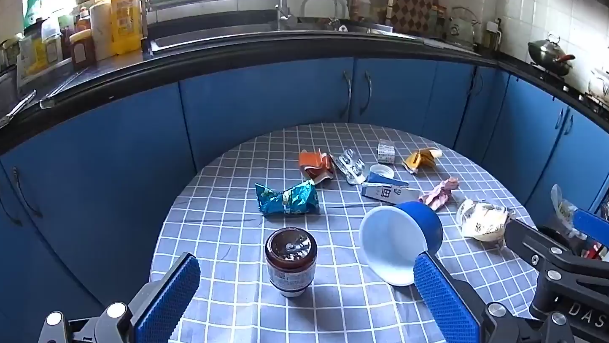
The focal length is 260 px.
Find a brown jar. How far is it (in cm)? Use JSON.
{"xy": [290, 262], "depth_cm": 20.0}
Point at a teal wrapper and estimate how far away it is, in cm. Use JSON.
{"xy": [286, 201], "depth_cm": 31.8}
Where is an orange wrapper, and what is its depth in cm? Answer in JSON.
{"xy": [315, 162], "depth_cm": 37.6}
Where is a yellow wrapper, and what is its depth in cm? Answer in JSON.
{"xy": [420, 158], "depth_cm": 41.0}
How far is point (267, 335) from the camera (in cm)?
20.8
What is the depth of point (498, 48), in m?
1.26
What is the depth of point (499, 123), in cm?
112.8
